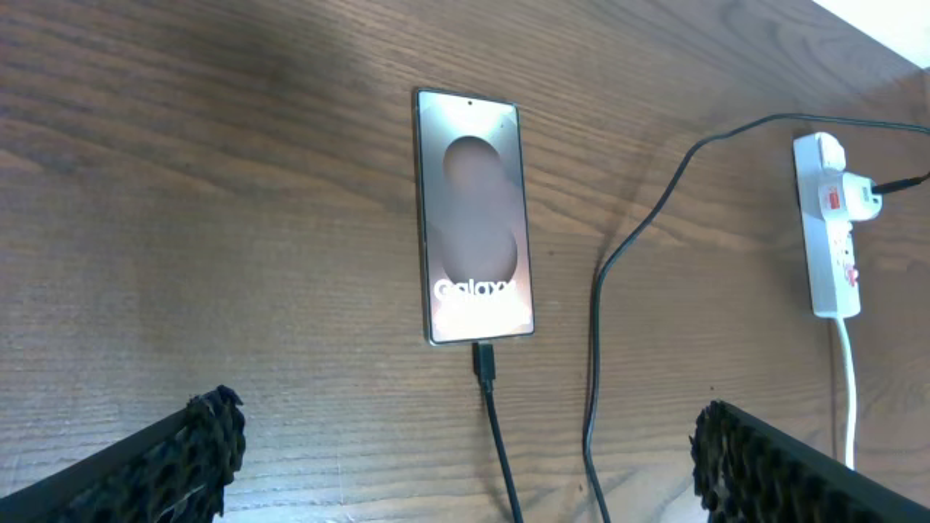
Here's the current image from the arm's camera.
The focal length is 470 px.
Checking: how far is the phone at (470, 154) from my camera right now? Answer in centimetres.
31.3 cm
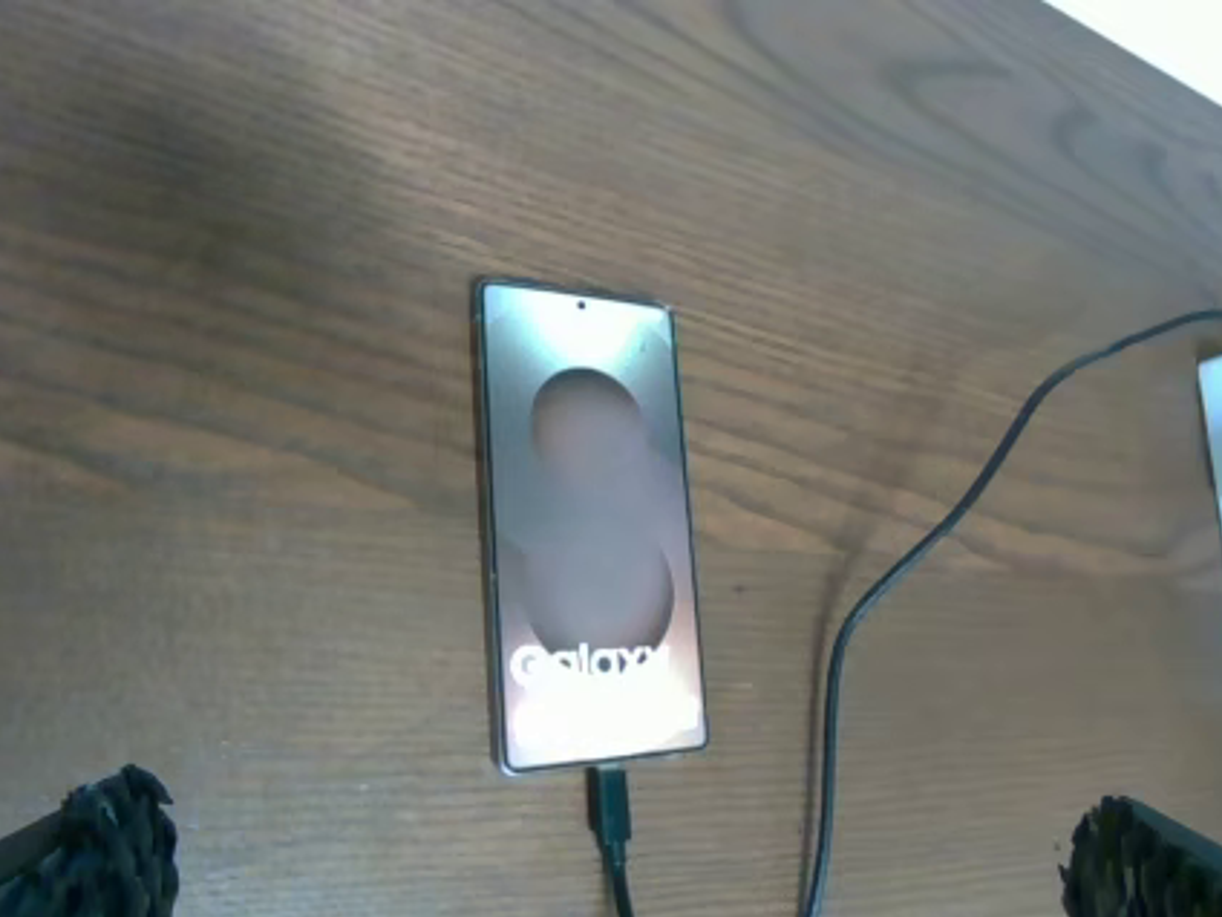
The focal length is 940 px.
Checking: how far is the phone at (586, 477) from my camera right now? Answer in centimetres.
32.6 cm
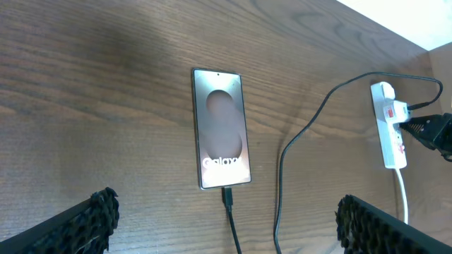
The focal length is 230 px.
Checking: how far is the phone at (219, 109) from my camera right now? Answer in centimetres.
32.6 cm
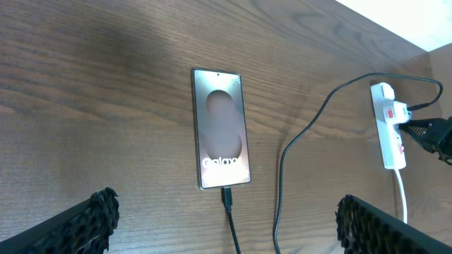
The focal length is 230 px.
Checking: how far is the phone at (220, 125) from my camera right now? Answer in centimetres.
32.4 cm
